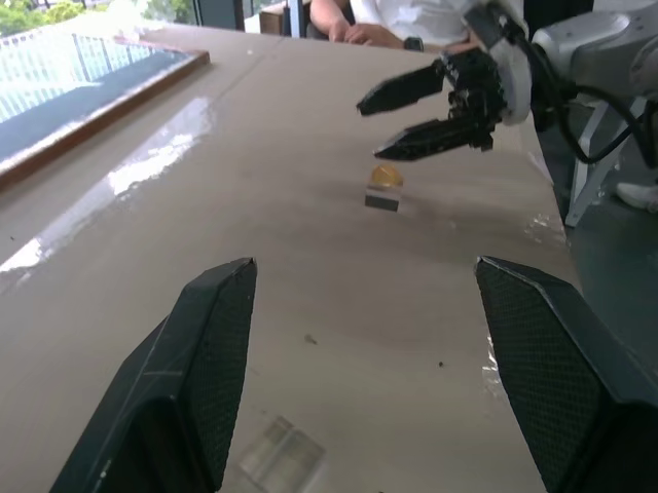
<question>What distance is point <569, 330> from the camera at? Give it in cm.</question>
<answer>Somewhere near 6.5 cm.</answer>
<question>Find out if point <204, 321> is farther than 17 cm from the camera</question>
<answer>No.</answer>
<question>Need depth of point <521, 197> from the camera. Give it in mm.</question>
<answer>Somewhere near 356 mm.</answer>
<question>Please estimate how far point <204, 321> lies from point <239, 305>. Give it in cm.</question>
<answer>About 1.8 cm apart.</answer>
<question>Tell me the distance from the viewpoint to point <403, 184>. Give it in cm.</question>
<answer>35.6 cm.</answer>
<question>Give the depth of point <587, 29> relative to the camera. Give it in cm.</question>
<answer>The camera is 26.9 cm from point <587, 29>.</answer>
